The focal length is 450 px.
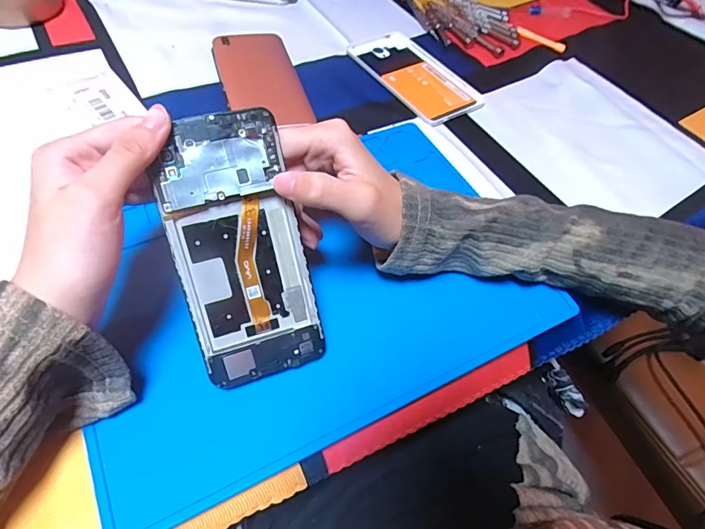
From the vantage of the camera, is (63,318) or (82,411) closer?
(63,318)

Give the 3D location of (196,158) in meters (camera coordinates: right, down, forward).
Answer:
(-0.082, -0.056, 0.234)

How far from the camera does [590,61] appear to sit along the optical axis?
1.722 ft

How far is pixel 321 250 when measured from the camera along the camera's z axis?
13.10 inches

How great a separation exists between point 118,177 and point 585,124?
1.401 ft

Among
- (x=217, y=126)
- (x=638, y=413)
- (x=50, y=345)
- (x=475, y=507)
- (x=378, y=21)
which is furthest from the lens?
(x=638, y=413)

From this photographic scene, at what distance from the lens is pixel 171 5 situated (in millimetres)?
526

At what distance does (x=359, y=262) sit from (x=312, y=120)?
0.171m

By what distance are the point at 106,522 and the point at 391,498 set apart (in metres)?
0.167

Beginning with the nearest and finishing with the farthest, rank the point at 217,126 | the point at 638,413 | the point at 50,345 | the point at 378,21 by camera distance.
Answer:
the point at 50,345 < the point at 217,126 < the point at 378,21 < the point at 638,413

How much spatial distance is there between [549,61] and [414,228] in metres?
0.369

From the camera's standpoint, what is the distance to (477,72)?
19.06 inches

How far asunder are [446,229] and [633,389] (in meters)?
0.549

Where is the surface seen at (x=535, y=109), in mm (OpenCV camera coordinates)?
(188, -159, 458)

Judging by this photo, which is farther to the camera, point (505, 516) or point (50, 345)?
point (505, 516)

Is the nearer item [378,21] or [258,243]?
[258,243]

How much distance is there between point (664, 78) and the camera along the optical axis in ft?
1.824

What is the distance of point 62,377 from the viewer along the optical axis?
8.48 inches

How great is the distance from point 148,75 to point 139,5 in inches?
5.52

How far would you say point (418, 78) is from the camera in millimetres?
469

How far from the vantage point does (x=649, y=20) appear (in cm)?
59.4

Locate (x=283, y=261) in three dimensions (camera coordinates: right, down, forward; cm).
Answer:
(-4.1, -0.2, 26.4)

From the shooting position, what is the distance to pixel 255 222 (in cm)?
25.2
